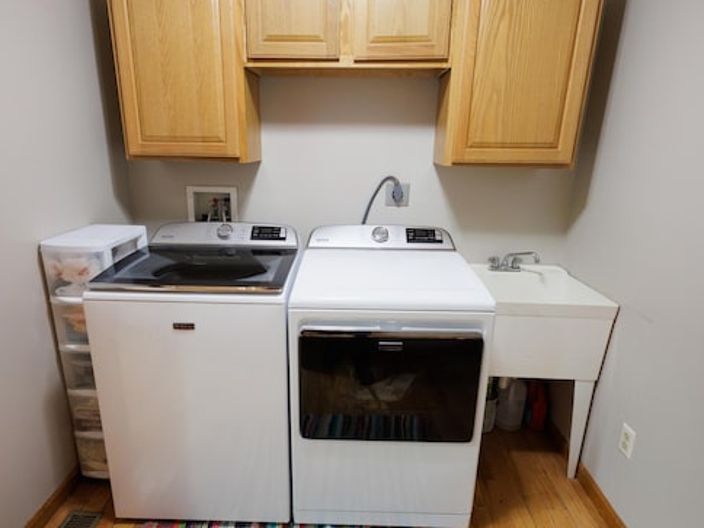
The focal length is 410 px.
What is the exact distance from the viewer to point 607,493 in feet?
5.21

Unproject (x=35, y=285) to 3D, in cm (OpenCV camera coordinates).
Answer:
(-109, 8, 136)

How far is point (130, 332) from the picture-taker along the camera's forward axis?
1.24 m

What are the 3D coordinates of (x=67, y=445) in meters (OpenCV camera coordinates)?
(-1.12, 0.71, 1.56)

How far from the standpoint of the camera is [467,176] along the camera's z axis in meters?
1.93

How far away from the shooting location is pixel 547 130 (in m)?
1.57

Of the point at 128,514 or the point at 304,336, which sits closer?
the point at 304,336

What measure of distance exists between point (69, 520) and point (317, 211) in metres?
1.57

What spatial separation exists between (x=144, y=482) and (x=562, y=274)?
192 centimetres

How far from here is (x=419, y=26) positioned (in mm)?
1485

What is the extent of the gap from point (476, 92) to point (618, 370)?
45.1 inches

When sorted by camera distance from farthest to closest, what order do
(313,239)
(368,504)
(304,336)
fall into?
(313,239) → (368,504) → (304,336)

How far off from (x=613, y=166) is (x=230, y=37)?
1506mm

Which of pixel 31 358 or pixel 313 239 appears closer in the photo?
pixel 31 358

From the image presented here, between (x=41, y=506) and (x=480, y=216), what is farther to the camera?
(x=480, y=216)

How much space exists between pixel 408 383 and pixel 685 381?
806 mm

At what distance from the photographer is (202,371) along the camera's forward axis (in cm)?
128

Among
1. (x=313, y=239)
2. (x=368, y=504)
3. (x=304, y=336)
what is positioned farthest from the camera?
(x=313, y=239)

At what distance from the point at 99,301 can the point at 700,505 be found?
1.82 m

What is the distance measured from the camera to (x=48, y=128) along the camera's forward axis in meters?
1.39

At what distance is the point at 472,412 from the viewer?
4.33ft

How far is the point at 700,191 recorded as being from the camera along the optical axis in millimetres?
1214

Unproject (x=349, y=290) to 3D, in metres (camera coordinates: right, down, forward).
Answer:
(-0.01, 0.08, 1.29)
